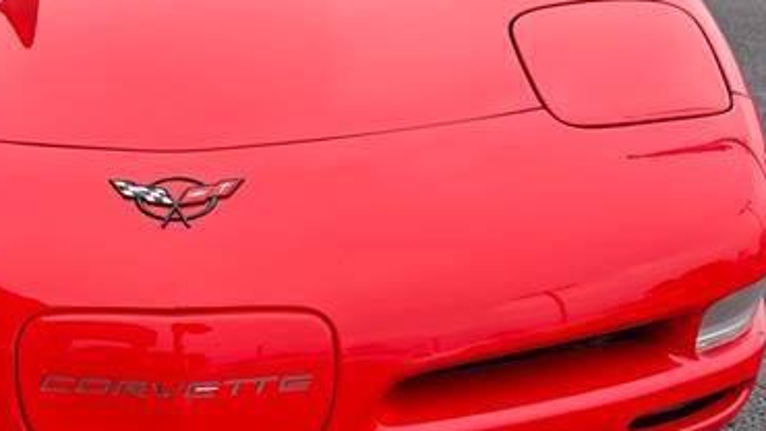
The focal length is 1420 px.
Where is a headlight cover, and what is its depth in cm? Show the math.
Pixel: (620, 63)
Edge pixels: (514, 44), (723, 79)
Size in the image = sqrt((723 - 514)**2 + (79 - 44)**2) = 212 px
True size ~ 35.3 cm
Distance = focal length * true size / size in the image = 1420 * 35.3 / 212 = 236.4 cm
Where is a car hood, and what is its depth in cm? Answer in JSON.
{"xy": [185, 21], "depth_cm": 239.7}
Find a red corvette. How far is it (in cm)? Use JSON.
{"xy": [185, 168], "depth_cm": 212.5}
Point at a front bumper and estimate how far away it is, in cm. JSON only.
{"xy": [367, 262], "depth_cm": 205.1}
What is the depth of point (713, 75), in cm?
236.2
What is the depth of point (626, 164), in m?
2.184
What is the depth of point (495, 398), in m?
2.131
